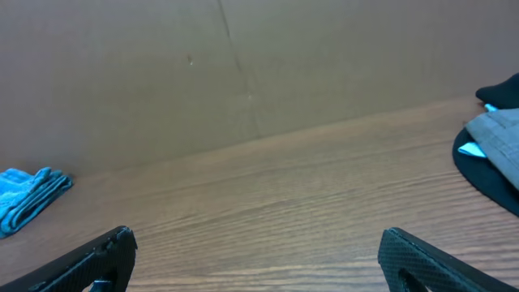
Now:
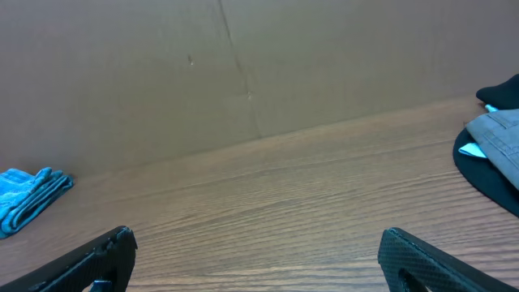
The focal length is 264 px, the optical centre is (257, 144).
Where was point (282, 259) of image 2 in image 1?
[281, 259]
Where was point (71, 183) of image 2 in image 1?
[71, 183]
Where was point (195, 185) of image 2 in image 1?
[195, 185]
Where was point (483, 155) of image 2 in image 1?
[483, 154]
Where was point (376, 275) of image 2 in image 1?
[376, 275]
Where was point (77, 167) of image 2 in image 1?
[76, 167]
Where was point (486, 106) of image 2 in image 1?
[486, 106]
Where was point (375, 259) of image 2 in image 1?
[374, 259]
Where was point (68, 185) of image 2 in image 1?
[67, 185]
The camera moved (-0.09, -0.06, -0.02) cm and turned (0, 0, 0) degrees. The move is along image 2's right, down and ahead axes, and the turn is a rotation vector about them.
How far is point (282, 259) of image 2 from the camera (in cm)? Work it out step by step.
Same point in image 1: (281, 259)
Lens distortion: small
Without the rotation = (281, 259) rotated by (0, 0, 0) degrees = (281, 259)
Disparity in x = 281 − 282 = -1 px, too small to triangulate
Depth ≈ 31.4 cm
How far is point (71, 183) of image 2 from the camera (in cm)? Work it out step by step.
Same point in image 1: (71, 183)
Lens distortion: small
Without the rotation = (71, 183) rotated by (0, 0, 0) degrees = (71, 183)
Disparity in x = 71 − 71 = 0 px, too small to triangulate
Depth ≈ 72.5 cm
